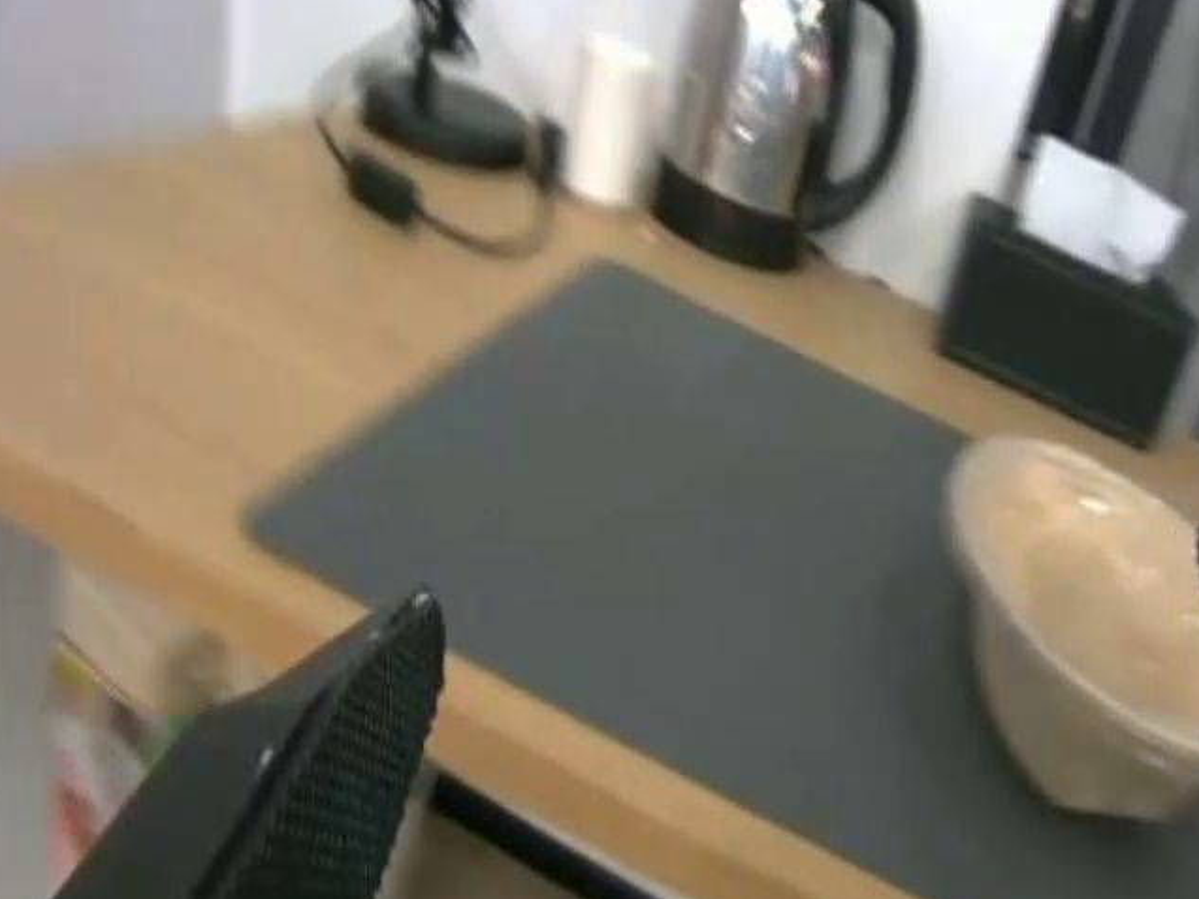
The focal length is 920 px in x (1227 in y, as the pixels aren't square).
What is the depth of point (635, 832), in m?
0.280
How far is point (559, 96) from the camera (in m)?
0.907
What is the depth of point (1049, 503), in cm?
45.1
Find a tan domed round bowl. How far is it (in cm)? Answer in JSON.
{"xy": [1098, 640], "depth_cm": 42.0}
